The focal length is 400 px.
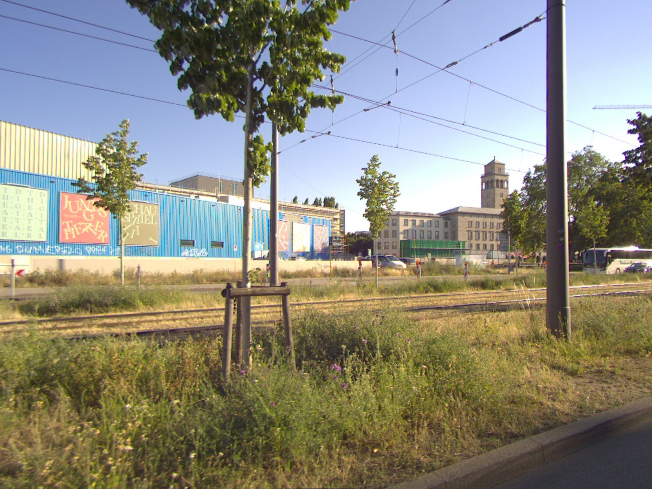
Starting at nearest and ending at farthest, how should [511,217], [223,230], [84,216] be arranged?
[511,217]
[84,216]
[223,230]

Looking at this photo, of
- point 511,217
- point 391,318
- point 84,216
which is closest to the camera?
point 391,318

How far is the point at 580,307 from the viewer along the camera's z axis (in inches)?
344

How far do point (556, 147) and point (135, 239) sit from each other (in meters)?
41.1

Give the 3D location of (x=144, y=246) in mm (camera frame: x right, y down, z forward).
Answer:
(-19032, 234, 41708)

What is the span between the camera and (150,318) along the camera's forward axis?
9.43 metres

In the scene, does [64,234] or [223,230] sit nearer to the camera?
[64,234]

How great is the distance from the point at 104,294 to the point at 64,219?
29.5m

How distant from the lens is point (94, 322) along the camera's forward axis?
944 centimetres

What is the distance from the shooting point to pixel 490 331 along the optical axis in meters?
7.48

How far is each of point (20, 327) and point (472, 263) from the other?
140ft

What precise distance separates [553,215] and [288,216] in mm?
55341

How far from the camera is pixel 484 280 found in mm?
20070

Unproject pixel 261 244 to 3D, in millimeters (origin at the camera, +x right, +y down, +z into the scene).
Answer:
(-9049, 19, 56363)

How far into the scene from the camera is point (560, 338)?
6.51 meters

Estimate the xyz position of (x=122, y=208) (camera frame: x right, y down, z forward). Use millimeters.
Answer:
(-6905, -1173, 13556)

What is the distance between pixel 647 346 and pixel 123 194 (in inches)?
576

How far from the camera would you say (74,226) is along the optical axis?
118 ft

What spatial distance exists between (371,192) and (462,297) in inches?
255

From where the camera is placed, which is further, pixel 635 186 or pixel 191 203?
pixel 191 203

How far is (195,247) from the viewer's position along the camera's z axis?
4710 cm

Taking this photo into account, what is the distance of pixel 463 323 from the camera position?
26.9 ft

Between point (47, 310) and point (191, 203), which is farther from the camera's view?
point (191, 203)
